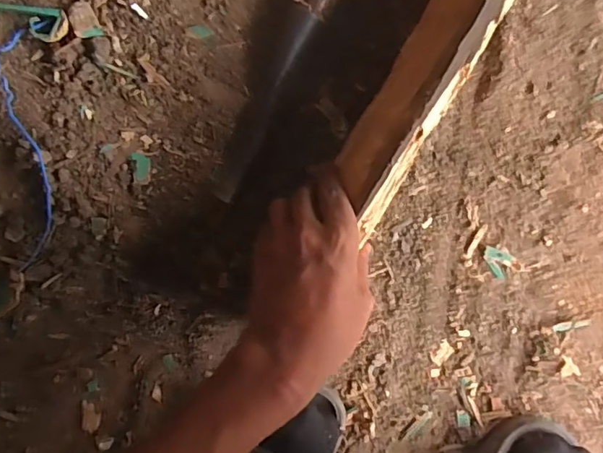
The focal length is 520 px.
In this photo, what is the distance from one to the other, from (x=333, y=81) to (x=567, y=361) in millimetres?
314

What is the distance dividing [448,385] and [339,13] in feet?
1.077

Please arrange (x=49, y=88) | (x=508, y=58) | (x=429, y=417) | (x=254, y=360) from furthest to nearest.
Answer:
(x=429, y=417), (x=508, y=58), (x=49, y=88), (x=254, y=360)

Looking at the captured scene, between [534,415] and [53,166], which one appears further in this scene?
[534,415]

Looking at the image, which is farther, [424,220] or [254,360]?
[424,220]

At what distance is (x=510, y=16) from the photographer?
438 mm

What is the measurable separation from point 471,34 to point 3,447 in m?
0.486

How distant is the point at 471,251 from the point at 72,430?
15.09 inches

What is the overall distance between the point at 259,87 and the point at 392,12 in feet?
0.400

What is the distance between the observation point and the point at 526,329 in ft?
1.562

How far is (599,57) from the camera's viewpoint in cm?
45.0

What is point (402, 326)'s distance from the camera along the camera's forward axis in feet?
1.532

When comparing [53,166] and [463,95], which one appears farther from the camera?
[463,95]

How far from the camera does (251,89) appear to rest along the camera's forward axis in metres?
0.416

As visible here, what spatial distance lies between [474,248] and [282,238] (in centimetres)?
20.1

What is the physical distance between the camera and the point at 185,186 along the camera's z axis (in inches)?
16.69

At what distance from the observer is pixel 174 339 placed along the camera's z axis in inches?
17.50

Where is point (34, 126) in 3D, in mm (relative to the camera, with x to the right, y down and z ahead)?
(-206, -77, 377)

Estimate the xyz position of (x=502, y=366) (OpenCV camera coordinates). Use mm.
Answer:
(172, 122, 480)

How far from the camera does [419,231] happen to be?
0.455 meters

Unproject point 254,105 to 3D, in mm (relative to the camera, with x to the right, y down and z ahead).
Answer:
(-39, -98, 416)

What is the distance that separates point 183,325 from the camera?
44.5 centimetres

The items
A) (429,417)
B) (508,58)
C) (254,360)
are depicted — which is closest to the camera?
(254,360)
